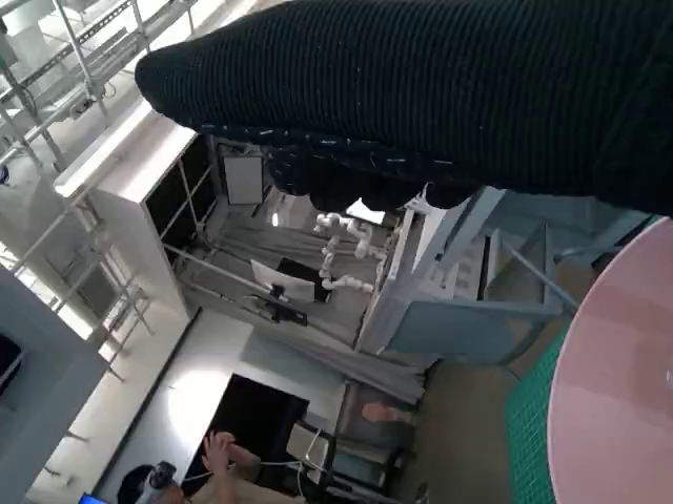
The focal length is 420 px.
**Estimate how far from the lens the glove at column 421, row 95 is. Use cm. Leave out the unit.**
6.8

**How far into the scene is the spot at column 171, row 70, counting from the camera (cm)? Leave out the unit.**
8.2

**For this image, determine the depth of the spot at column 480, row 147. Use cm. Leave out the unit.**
6.8

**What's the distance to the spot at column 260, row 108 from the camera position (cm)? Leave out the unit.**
7.8

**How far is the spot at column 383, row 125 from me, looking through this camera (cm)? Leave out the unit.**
7.2

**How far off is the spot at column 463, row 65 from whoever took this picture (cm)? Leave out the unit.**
6.5

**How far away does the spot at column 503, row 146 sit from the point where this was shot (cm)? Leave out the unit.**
6.6

